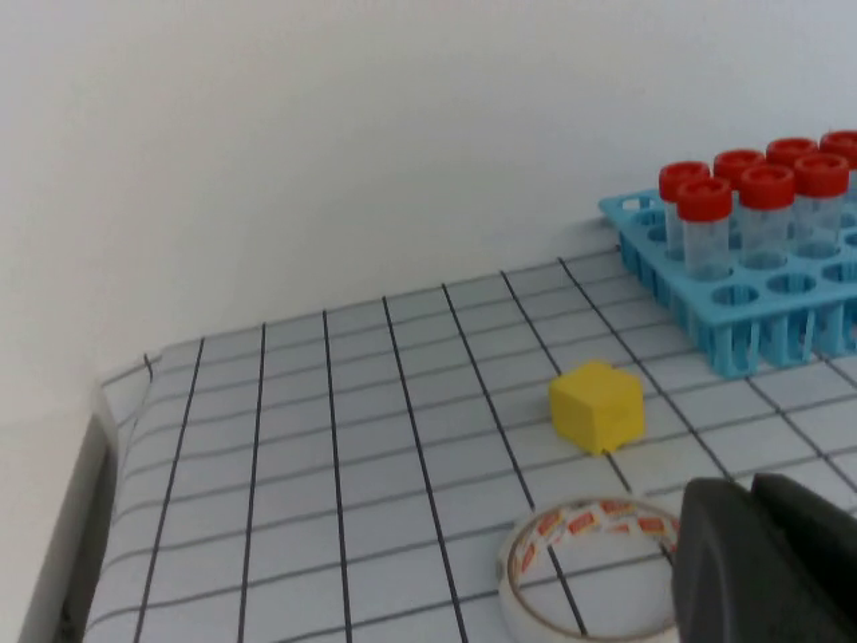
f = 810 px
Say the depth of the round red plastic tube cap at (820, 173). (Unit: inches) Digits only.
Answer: 17.7
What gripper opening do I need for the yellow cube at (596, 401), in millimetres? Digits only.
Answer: 52
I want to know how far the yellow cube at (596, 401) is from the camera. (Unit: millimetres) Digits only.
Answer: 451
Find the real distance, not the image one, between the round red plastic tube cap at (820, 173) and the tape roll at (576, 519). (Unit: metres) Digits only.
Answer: 0.232
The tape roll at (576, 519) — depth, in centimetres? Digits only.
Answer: 41.0
